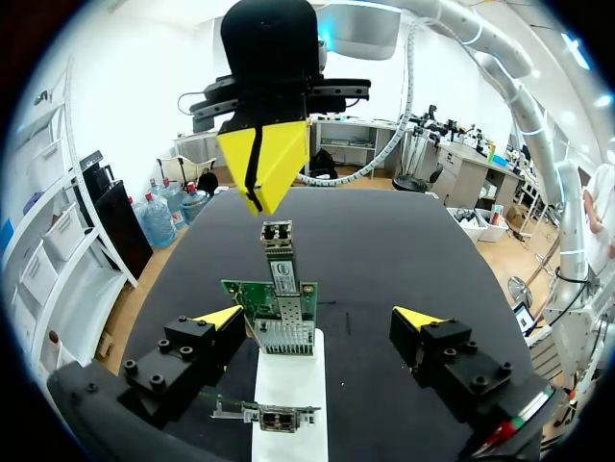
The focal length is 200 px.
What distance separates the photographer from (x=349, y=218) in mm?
453

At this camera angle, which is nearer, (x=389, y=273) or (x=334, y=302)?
(x=334, y=302)

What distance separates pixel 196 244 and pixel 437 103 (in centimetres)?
318.1

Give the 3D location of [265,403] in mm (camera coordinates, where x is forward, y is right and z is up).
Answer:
(162, -57, -187)

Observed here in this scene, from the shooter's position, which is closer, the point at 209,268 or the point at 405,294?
the point at 405,294

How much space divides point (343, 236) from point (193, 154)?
121.36 inches

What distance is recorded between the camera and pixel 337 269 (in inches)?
13.21

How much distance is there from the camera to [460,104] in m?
1.94

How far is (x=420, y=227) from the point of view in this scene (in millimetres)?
434

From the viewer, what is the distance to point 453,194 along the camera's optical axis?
5.095ft

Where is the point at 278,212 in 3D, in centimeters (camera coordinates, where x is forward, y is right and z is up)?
(46.8, -9.1, 5.4)

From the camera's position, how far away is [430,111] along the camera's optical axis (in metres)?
1.60

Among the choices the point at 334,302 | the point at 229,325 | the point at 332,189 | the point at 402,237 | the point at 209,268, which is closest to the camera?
the point at 229,325

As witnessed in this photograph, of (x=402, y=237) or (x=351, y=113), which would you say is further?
(x=351, y=113)

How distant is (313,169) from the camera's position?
7.165 feet

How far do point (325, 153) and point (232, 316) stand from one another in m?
2.22

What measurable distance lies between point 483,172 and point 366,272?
1.97m

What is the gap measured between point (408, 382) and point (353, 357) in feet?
0.27

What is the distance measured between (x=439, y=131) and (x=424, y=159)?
0.46m

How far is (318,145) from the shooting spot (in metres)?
2.26

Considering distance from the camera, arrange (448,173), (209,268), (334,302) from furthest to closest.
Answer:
1. (448,173)
2. (209,268)
3. (334,302)

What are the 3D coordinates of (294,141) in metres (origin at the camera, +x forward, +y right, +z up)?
(0.081, -0.010, 0.041)

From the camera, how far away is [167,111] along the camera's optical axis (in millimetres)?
1633
